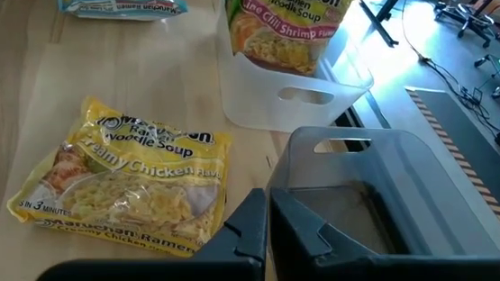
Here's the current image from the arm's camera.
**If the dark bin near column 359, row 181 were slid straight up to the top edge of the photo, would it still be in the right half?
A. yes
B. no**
A

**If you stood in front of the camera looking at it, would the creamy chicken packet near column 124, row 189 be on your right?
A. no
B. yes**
B

